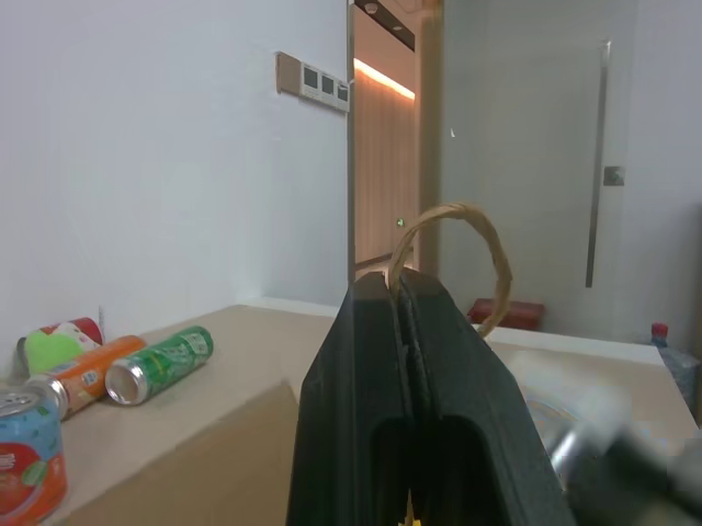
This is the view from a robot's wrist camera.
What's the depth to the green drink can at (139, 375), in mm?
487 millimetres

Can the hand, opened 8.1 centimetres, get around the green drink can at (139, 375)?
yes

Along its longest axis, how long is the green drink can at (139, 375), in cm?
14.4 centimetres

